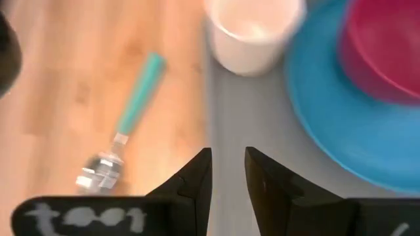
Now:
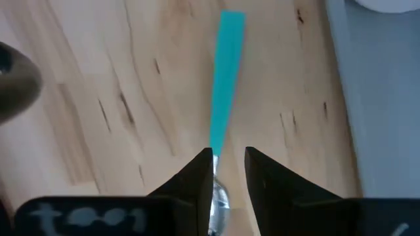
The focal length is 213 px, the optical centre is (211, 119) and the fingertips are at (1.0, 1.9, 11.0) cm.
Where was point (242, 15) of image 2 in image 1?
[163, 60]
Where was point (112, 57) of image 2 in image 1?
[94, 65]
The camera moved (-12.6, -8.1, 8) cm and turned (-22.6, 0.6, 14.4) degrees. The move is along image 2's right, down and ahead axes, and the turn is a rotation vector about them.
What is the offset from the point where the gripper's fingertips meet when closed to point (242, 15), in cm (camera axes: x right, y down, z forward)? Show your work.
Same point in image 1: (163, 60)
Lens distortion: small
Without the rotation = (163, 60) rotated by (22.6, -0.6, -14.4) degrees = (122, -28)
Disparity in x = 122 - 242 = -120 px
Pixels from centre = 122 - 211 = -89 px
Depth = (focal length × move right - pixels from centre × move ahead) / disparity = (213 × (-12.6) - (-89) × 8) / (-120) = (-2683.8 - (-712)) / (-120) = -1971.8 / (-120) = 16.4 cm
Right of the camera = (x - centre x) × depth / focal length = (242 - 211) × 16.4 / 213 = 2.4 cm
Down from the camera = (y - centre y) × depth / focal length = (15 - 119) × 16.4 / 213 = -8.0 cm
Offset = (right, down, depth) - fingertips = (2.4, -8.0, 16.4) - (1.0, 1.9, 11.0) = (1.4, -9.9, 5.4) cm
If I closed now, would that point be between the fingertips? no
